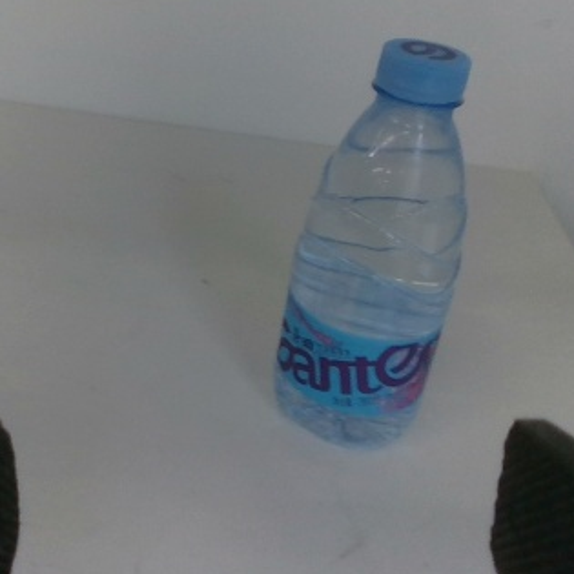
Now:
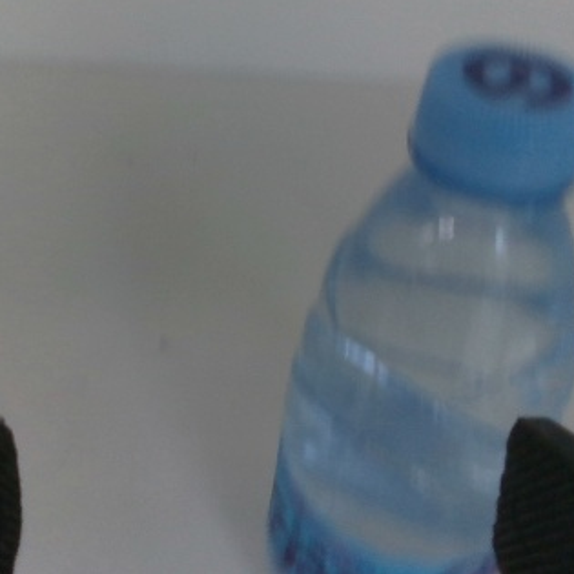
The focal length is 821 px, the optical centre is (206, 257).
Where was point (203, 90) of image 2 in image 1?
[242, 137]
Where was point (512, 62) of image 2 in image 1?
[426, 45]
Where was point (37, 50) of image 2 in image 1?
[119, 95]
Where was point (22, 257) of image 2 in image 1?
[106, 222]
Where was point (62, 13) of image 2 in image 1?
[143, 69]
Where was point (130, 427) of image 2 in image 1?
[181, 321]
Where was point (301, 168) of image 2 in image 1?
[313, 193]
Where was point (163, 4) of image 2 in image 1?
[219, 70]
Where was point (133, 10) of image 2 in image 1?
[197, 72]
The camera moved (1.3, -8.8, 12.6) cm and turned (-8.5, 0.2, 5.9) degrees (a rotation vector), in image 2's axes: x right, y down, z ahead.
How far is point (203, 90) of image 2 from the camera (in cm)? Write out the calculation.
In image 1: (242, 137)
Lens distortion: small
Corrected for the turn = (242, 137) rotated by (8.5, -0.2, -5.9) degrees = (221, 6)
Disparity in y = 6 − 90 = -84 px
Pixels from centre = 6 − 257 = -251 px
Depth = (focal length × move down − pixels from centre × move ahead) / disparity = (821 × (-8.8) − (-251) × 12.6) / (-84) = (-7224.8 − (-3162.6)) / (-84) = -4062.2 / (-84) = 48.4 cm
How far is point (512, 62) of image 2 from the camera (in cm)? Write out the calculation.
In image 1: (426, 45)
Lens distortion: small
Corrected for the turn = (426, 45) rotated by (8.5, -0.2, -5.9) degrees = (404, -114)
Disparity in y = -114 − 62 = -176 px
Pixels from centre = -114 − 257 = -371 px
Depth = (focal length × move down − pixels from centre × move ahead) / disparity = (821 × (-8.8) − (-371) × 12.6) / (-176) = (-7224.8 − (-4674.6)) / (-176) = -2550.2 / (-176) = 14.5 cm
